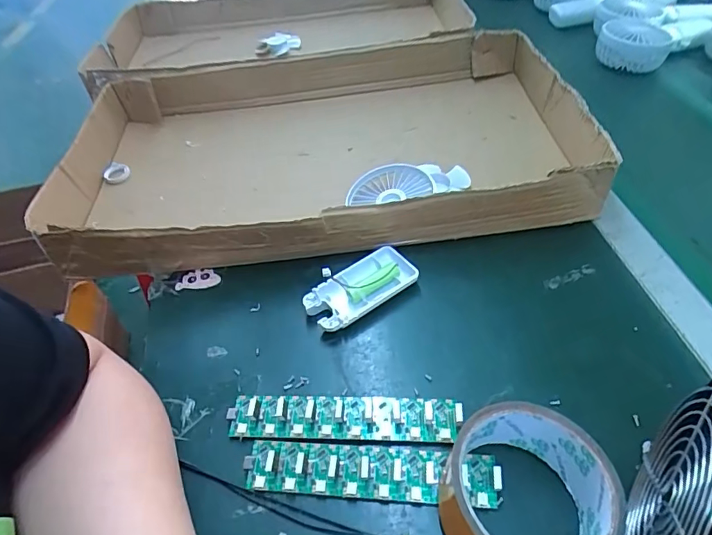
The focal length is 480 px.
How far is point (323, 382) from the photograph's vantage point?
358 mm

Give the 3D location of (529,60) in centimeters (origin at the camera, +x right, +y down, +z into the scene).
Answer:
(20.9, -24.9, 57.7)

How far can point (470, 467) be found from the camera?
30.0 cm

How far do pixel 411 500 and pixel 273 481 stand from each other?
3.45 inches

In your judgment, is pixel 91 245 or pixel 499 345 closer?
pixel 499 345

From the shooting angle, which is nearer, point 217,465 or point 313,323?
point 217,465

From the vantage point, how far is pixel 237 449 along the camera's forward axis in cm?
32.5

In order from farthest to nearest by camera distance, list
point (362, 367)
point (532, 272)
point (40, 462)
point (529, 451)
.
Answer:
1. point (532, 272)
2. point (362, 367)
3. point (529, 451)
4. point (40, 462)

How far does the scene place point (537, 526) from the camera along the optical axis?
282 millimetres

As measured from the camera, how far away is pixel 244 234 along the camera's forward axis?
404 millimetres

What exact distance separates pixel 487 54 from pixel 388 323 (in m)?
0.42

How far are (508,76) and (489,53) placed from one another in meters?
0.04

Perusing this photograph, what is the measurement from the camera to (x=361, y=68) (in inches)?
23.87

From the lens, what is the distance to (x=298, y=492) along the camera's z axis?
0.988ft

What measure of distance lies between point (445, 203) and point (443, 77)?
28.4 centimetres

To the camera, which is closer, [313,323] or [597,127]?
[313,323]

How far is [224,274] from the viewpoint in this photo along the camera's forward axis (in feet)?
1.43

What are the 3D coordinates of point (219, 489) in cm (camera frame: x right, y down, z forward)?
(-8.8, 14.3, 30.9)

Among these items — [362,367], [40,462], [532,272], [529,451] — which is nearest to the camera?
[40,462]

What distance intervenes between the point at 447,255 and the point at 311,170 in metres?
0.21

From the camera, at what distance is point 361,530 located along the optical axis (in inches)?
11.28

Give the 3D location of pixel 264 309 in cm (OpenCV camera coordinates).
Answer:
(-7.8, 3.6, 40.6)

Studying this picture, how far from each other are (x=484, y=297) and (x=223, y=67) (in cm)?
41.5
